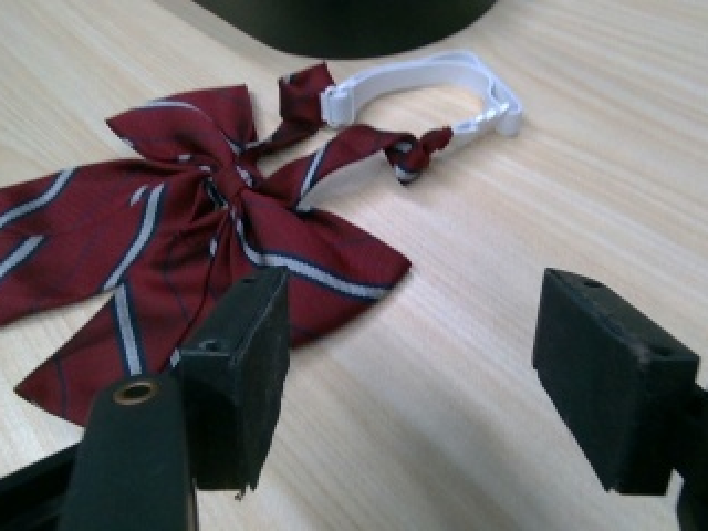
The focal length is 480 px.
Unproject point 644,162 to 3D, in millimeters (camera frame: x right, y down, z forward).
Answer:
(105, -37, 169)

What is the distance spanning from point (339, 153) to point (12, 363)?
0.129 meters

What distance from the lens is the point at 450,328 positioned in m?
0.146

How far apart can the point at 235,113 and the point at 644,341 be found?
17.7cm

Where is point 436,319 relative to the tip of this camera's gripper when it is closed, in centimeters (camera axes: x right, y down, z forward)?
(1.4, 0.8, 3.6)

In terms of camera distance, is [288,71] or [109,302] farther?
[288,71]

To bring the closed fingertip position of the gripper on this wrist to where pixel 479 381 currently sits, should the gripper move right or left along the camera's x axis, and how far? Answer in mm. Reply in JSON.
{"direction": "right", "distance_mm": 24}

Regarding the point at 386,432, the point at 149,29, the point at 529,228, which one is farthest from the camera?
the point at 149,29

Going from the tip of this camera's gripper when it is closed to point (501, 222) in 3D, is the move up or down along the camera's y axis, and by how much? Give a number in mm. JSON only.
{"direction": "up", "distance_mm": 23}

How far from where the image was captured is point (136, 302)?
6.35 inches

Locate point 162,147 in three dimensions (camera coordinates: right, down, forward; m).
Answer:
(-0.074, -0.046, 0.188)

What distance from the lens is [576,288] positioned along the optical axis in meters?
0.087

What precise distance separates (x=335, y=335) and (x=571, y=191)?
97 millimetres

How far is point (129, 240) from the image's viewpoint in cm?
17.5

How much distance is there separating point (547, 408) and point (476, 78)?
0.132 metres

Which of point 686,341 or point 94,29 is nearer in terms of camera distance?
point 686,341

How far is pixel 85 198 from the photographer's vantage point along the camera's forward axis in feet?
0.609

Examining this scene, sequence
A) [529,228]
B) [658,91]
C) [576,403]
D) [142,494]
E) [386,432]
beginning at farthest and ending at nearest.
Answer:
1. [658,91]
2. [529,228]
3. [386,432]
4. [576,403]
5. [142,494]

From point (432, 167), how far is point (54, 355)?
0.144 m

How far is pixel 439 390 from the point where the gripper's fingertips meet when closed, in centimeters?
3.9

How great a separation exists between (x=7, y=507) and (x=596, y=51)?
239 millimetres

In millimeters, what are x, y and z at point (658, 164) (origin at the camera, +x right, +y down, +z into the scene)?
(109, -36, 167)

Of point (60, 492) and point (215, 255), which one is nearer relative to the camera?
point (60, 492)

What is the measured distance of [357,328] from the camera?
0.492ft

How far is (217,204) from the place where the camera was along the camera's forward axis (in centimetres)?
17.7

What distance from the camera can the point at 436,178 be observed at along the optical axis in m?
0.178

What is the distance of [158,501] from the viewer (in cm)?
4.8
